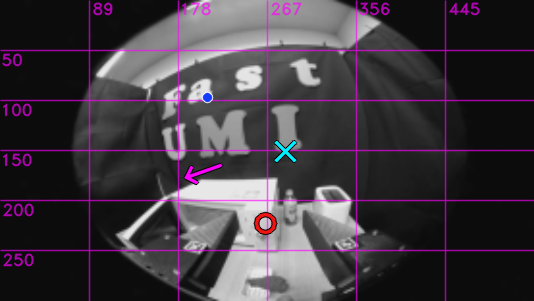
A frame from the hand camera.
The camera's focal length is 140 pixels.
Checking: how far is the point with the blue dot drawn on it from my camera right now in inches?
around 31.8 in
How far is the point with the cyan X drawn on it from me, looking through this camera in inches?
around 31.0 in
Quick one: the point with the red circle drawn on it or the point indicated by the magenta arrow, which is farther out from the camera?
the point indicated by the magenta arrow
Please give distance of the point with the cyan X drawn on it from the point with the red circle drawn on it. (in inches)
around 20.8 in
